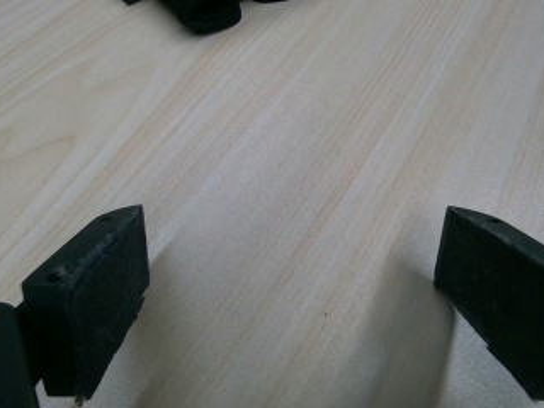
what is distance of point column 517, row 165 to the camera
In cm, please. -> 12.6
Point column 119, row 147 or point column 408, row 383: which one is nearer the camera? -> point column 408, row 383
Which is further off, point column 177, row 301 or point column 53, row 369? -> point column 177, row 301
Is the distance from the camera to point column 485, row 211 smaller than the distance from the camera to point column 29, row 325? -> Nope
